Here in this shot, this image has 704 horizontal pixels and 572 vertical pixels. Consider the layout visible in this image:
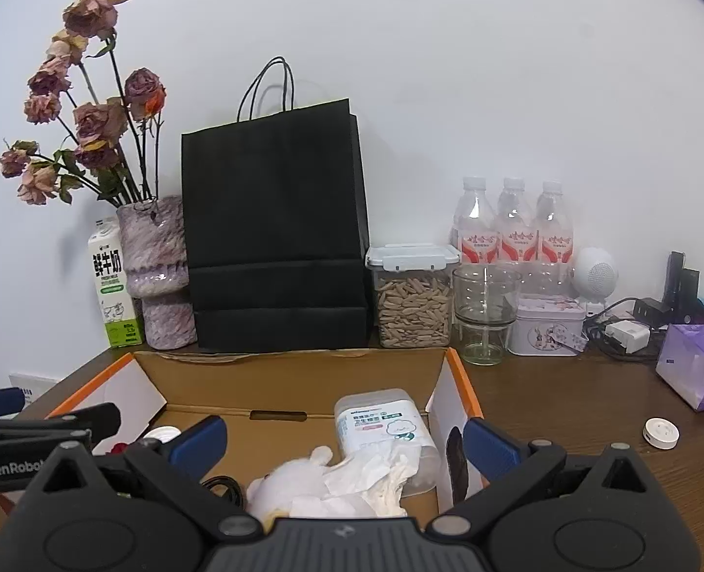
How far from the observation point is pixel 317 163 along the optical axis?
430 mm

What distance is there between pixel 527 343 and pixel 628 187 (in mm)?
348

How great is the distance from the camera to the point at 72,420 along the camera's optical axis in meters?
0.12

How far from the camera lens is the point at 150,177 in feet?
1.66

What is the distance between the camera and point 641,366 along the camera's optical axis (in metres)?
0.36

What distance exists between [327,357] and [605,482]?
0.882ft

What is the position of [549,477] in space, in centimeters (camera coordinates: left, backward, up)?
(-4.7, -6.8, -4.4)

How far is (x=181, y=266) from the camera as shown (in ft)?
1.67

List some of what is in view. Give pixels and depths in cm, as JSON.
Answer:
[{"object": "white plush toy", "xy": [292, 483], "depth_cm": 18.2}, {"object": "brown worktop", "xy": [565, 400], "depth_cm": 31.9}, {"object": "wipes container", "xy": [385, 429], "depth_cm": 23.9}]

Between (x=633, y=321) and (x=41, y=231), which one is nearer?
(x=633, y=321)

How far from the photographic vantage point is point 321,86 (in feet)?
1.66

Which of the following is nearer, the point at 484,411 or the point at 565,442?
the point at 565,442

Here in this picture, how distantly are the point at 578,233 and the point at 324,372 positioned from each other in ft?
1.51

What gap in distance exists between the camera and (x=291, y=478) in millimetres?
187

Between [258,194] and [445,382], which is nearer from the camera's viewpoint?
[445,382]

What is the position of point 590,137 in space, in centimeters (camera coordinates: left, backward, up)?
(-37.9, -46.0, 25.2)

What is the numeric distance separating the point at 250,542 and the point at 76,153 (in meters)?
0.53

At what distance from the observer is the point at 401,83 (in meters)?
0.49
